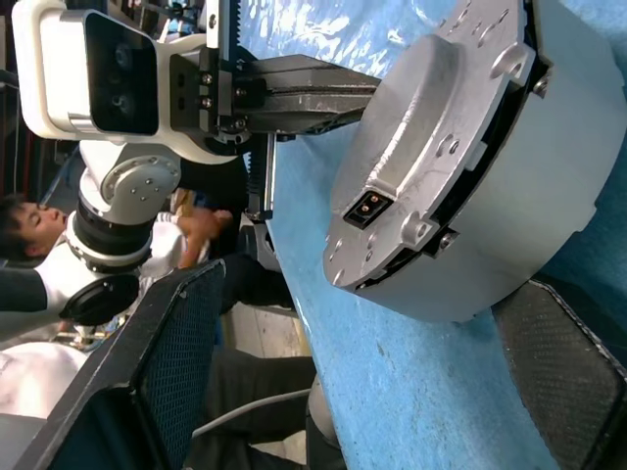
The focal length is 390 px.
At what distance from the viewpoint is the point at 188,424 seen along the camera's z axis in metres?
0.074

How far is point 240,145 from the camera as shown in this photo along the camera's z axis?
17.6cm

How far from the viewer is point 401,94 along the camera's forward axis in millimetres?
90

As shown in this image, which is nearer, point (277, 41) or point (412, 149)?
point (412, 149)

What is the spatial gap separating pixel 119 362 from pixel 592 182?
0.089m

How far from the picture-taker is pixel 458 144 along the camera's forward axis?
7.0 cm

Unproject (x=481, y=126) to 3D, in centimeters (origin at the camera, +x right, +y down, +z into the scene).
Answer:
(3.0, -1.9, 6.6)

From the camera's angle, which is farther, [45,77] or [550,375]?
[45,77]

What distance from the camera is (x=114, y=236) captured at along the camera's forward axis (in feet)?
0.881

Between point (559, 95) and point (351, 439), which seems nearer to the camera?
point (559, 95)

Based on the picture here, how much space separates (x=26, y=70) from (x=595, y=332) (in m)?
0.165

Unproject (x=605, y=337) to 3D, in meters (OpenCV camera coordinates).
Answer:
(0.049, 0.016, 0.063)

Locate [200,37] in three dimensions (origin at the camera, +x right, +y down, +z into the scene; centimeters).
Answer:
(-4.4, -8.3, 15.9)

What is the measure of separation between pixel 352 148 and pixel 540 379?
2.94 inches

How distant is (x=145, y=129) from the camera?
149 mm

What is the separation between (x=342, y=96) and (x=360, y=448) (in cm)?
14.0

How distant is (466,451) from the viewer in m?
0.114

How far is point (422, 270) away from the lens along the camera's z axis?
81mm

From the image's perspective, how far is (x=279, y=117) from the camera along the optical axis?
0.150 meters

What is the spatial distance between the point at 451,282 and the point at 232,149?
4.82 inches

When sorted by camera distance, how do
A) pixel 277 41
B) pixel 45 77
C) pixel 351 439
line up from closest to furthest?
pixel 45 77 → pixel 351 439 → pixel 277 41

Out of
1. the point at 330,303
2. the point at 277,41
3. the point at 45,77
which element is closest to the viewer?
the point at 45,77

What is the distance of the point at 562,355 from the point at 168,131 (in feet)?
0.499
